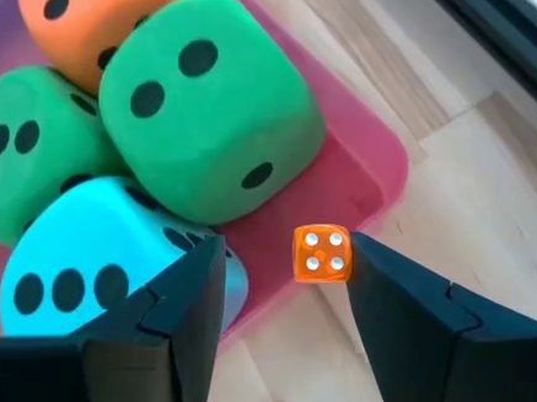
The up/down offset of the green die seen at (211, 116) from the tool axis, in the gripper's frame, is 0.03 m up.
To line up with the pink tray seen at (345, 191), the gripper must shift right.
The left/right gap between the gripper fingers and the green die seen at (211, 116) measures 0.03 m left.
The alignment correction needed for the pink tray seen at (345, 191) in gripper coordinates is 0.04 m right and 0.02 m down.
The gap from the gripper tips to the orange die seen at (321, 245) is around 0.01 m.
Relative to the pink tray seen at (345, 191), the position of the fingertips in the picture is lower.
